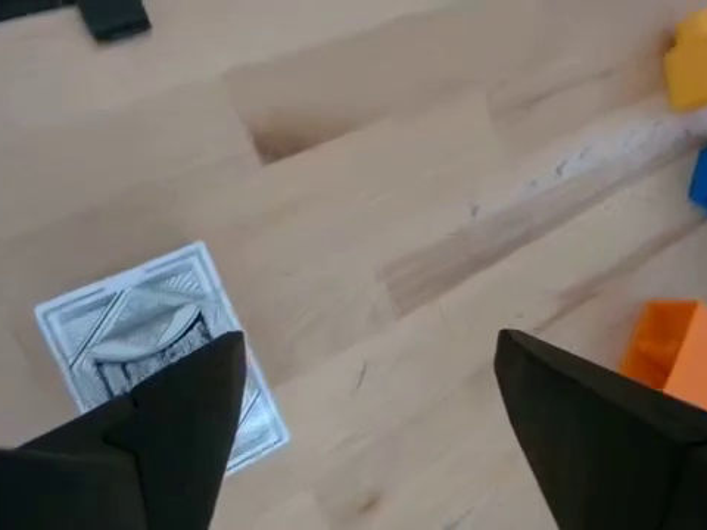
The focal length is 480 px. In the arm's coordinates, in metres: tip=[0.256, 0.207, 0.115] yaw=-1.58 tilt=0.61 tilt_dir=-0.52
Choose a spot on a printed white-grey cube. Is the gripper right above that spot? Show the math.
Printed white-grey cube: at (150, 354)
Where the gripper would land: (266, 346)
Offset right in the image: about -0.048 m
Offset up in the image: about -0.002 m
Image right, in the arm's axes = (cos(yaw), sin(yaw)) = (cos(-1.58), sin(-1.58)) = (-0.009, -1.000)
Image up, in the arm's axes = (-sin(yaw), cos(yaw)) = (1.000, -0.009)
Move = offset right * image right + offset up * image up = -0.048 * (-0.009, -1.000) + (-0.002) * (1.000, -0.009) = (-0.002, 0.048) m
Target = tip + move = (0.256, 0.207) + (-0.002, 0.048) = (0.254, 0.255) m
Length of the move = sqrt((-0.002)^2 + 0.048^2) = 0.048 m
Lined up (within 0.02 m)? 0.048 >= 0.02, so no
